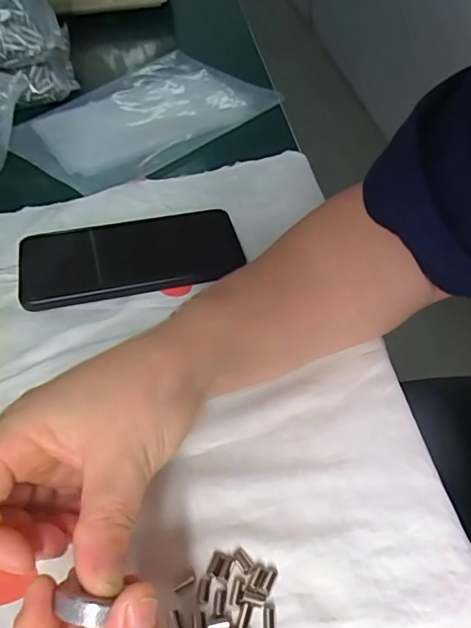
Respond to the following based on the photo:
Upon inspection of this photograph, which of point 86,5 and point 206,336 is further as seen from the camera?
point 86,5

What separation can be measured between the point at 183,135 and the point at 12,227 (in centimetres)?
20.3

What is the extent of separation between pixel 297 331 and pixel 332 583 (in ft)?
0.42

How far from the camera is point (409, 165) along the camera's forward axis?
0.29m

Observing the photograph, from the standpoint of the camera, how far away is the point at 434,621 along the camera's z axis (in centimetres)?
21.1

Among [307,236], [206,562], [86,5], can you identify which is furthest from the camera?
[86,5]

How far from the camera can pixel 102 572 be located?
17.0cm

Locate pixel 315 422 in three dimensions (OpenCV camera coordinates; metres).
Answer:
(0.048, 0.065, 0.291)

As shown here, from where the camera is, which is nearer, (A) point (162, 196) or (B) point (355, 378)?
(B) point (355, 378)

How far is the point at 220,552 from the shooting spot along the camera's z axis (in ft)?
0.80

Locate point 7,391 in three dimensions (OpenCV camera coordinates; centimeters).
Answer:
(-14.3, 5.0, 32.4)

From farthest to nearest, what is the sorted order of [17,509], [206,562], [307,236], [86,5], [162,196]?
[86,5] > [162,196] > [307,236] > [206,562] > [17,509]

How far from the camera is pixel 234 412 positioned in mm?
298

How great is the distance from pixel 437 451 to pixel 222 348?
0.27m

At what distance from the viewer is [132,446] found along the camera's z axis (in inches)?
7.71

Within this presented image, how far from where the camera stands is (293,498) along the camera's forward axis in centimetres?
25.9

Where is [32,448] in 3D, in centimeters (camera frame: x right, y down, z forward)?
(-7.8, 5.3, 19.7)

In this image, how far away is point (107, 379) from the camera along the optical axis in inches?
8.24

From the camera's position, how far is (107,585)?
0.553 feet

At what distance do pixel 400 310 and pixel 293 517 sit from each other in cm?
14.8

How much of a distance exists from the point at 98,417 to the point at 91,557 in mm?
52

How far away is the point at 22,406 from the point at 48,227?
0.26 metres
